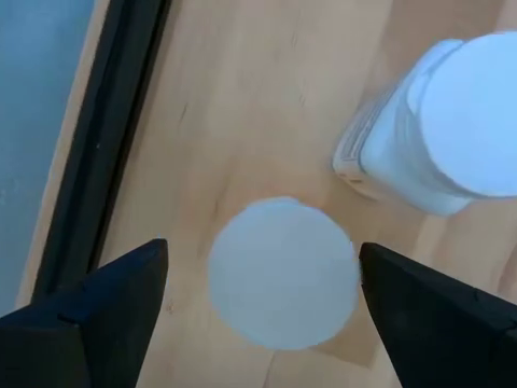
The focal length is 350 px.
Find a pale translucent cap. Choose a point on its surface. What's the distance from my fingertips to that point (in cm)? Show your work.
Where the fingertips would meet: pixel (264, 258), depth ~ 11.0 cm
Pale translucent cap: pixel (495, 114), depth ~ 7.9 cm
Ahead = object depth - fingertip depth = 7.9 - 11.0 = -3.1 cm
Right of the fingertips ~ 5.0 cm
Down from the fingertips ~ -3.8 cm
Total distance = sqrt(ahead**2 + right**2 + down**2) = sqrt((-3.1)**2 + 5.0**2 + (-3.8)**2) = 7.0 cm
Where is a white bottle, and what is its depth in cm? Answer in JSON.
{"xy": [460, 139], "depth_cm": 8.0}
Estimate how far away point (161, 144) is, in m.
0.170
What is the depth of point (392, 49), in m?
0.158
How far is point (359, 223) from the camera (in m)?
0.165
